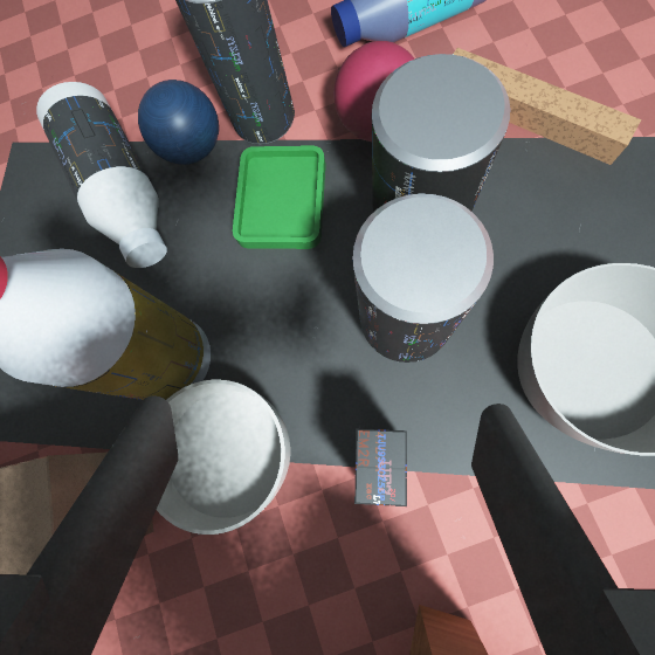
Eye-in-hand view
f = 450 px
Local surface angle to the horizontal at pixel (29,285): 61 degrees
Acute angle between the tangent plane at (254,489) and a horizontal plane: 0 degrees
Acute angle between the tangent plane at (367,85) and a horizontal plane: 35 degrees
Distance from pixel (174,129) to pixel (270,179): 3.1 inches
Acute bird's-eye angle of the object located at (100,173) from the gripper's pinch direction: 59 degrees
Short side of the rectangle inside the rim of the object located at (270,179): 2.3 inches
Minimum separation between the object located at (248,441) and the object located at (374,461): 1.8 inches
